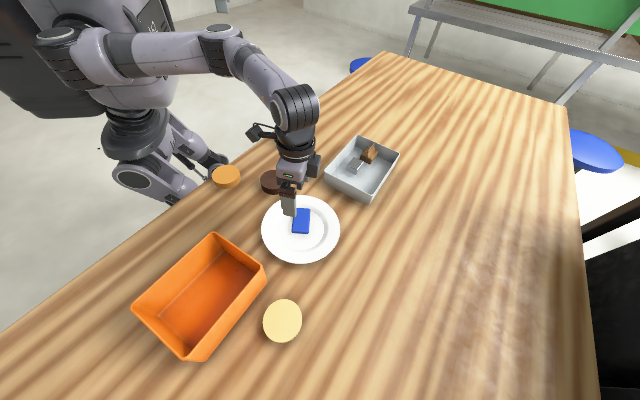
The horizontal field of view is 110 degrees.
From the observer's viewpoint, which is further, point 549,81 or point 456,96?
point 549,81

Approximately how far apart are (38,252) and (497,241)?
226.6 centimetres

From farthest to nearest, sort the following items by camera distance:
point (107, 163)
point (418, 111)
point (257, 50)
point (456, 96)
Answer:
point (107, 163), point (456, 96), point (418, 111), point (257, 50)

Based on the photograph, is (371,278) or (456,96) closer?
(371,278)

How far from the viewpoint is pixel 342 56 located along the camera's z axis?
11.082 ft

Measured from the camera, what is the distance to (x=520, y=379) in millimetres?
430

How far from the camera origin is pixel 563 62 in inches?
123.62

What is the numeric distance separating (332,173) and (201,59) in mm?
432

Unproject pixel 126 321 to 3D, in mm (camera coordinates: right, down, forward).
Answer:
(-376, 236, 438)

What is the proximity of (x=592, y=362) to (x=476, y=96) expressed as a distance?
3.560 ft

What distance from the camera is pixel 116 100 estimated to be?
612 mm

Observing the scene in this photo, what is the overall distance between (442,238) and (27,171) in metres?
2.737

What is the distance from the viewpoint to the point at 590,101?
309.5 cm

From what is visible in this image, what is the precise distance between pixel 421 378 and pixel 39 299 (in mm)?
1840

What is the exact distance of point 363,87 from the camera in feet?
3.539

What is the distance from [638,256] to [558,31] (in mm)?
2447

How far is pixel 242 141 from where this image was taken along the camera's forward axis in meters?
2.058

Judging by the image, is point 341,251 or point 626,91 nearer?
point 341,251

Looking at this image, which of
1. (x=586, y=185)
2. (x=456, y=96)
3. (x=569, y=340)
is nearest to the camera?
(x=569, y=340)

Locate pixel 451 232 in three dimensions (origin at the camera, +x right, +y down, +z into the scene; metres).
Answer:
(0.361, 0.089, 0.619)

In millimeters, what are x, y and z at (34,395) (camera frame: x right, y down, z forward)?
(-465, 318, 367)

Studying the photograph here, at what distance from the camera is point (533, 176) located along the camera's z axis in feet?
2.574

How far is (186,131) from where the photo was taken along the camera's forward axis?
1.080 metres
